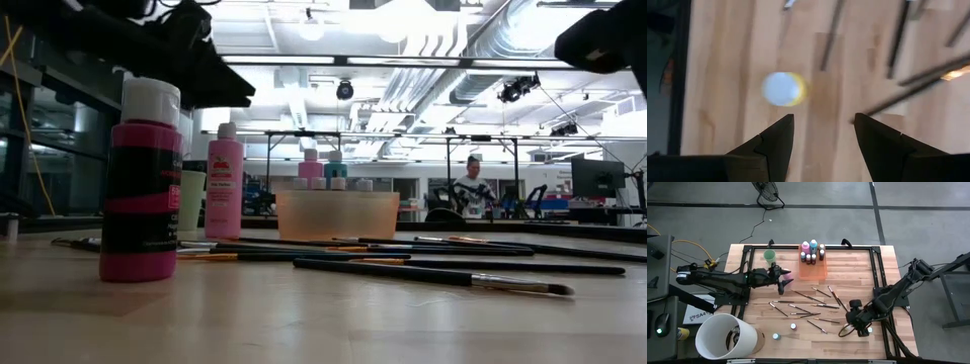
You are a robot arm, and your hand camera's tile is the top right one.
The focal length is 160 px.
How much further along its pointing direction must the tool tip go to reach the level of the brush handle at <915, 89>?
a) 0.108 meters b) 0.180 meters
a) 0.108 meters
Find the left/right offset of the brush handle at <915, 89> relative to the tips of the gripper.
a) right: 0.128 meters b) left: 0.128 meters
a) right: 0.128 meters
